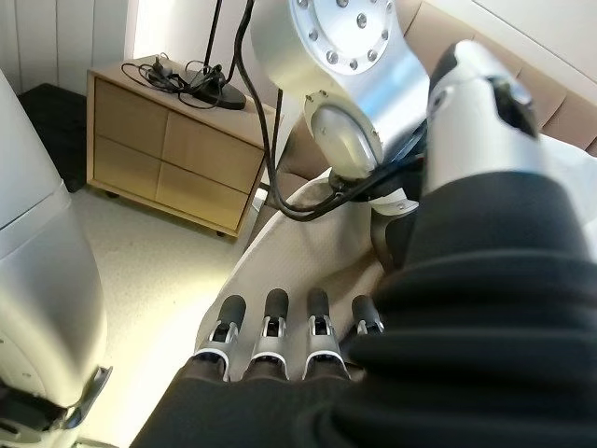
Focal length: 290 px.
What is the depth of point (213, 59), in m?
0.90
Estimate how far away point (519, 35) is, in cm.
86.7
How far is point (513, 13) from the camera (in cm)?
84.1
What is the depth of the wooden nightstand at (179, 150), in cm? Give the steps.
True span ~ 42.5 cm
Edge pixels: (88, 126), (261, 172)
Apparent span = sqrt((261 - 88)**2 + (172 - 126)**2) = 179 px
Distance = focal length * true span / apparent span = 290 * 42.5 / 179 = 68.9 cm
